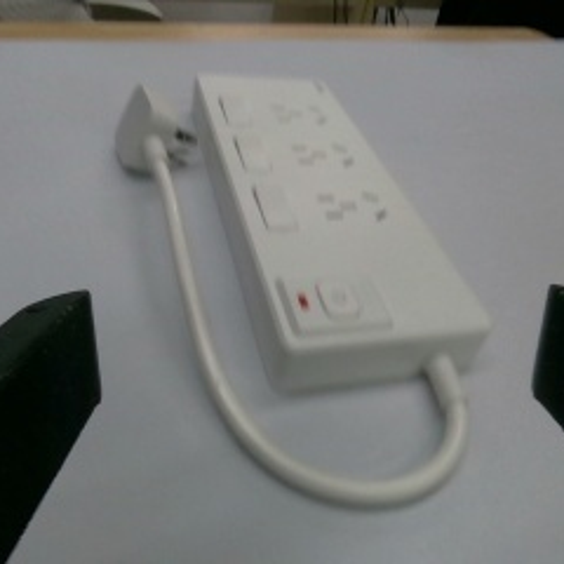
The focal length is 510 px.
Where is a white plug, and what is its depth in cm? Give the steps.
Pixel: (151, 121)
Edges: (128, 166), (170, 109)
Apparent size = √((170 − 128)² + (166 − 109)²) = 71 px
Real size ≈ 3.6 cm
Depth = focal length × real size ÷ apparent size = 510 × 3.6 ÷ 71 = 25.9 cm
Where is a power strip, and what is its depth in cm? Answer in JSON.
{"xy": [360, 301], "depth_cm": 19.0}
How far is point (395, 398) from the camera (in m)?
0.193
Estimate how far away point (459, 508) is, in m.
0.165
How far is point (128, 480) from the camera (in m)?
0.155
